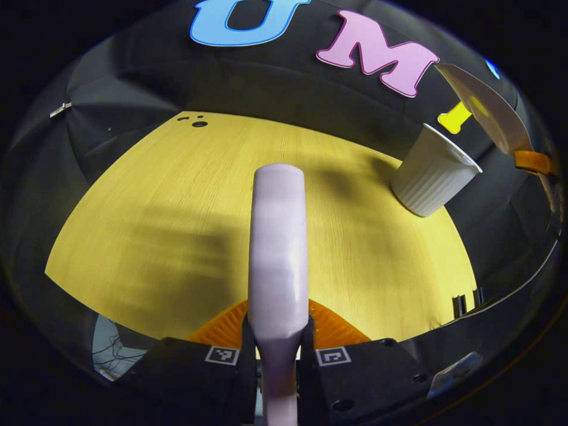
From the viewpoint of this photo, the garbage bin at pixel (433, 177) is 343 millimetres away.
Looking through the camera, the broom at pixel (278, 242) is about 116 millimetres away.
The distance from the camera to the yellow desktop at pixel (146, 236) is 245 millimetres.
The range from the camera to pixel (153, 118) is 501 millimetres.
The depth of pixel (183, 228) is 275 millimetres.
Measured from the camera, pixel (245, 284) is 243 millimetres away.
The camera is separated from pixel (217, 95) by 499 millimetres.
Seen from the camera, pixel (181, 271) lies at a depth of 230 millimetres.
